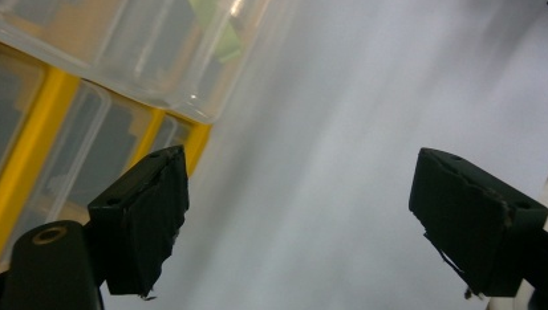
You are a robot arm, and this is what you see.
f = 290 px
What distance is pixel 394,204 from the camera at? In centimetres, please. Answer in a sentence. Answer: The distance from the camera to pixel 394,204 is 33.0 cm.
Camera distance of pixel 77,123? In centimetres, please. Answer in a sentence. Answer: From the lens, pixel 77,123 is about 16.1 cm away.
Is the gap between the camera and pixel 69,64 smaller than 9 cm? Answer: No.
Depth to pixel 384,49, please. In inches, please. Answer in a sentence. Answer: In camera coordinates, pixel 384,49 has a depth of 13.3 in.
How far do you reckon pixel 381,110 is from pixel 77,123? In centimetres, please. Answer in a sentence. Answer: The real-world distance between pixel 381,110 and pixel 77,123 is approximately 29.6 cm.
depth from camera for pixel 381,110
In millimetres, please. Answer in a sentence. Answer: The range from the camera to pixel 381,110 is 336 mm.
